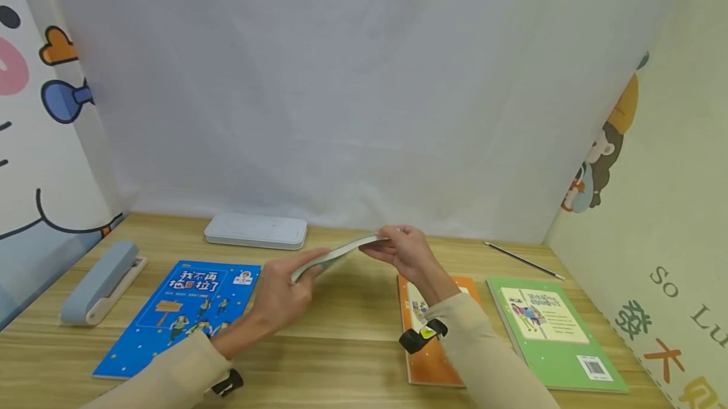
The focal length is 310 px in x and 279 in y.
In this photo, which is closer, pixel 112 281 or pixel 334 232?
pixel 112 281

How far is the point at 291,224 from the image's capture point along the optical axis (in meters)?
0.68

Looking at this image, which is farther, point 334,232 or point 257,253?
point 334,232

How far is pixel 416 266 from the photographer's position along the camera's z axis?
43.8cm

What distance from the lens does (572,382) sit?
46.1 cm

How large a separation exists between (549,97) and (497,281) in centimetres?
42.1

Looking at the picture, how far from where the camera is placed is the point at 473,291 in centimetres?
60.4

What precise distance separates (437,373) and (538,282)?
0.33 meters

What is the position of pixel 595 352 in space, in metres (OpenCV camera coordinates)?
(0.389, 0.277, 0.515)

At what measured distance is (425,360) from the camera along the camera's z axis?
470 mm

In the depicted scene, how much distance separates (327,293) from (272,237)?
0.591 ft

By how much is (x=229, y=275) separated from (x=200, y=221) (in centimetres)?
19.6

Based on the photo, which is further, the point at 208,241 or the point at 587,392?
the point at 208,241

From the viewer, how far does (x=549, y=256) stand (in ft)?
2.40

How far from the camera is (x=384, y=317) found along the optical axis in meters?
0.54

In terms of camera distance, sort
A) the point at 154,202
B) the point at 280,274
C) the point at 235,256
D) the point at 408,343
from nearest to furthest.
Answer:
the point at 280,274 → the point at 408,343 → the point at 235,256 → the point at 154,202

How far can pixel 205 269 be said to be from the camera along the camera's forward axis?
570 mm

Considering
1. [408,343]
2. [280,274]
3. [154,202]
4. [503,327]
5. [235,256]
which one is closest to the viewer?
[280,274]

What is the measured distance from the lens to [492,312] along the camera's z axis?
1.875 ft

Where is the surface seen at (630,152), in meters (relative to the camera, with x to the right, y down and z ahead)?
(0.494, -0.107, 0.567)

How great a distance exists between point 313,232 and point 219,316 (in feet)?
0.91

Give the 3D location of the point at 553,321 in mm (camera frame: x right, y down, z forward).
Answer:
(345, 236, 558)

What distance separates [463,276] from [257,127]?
54.4cm
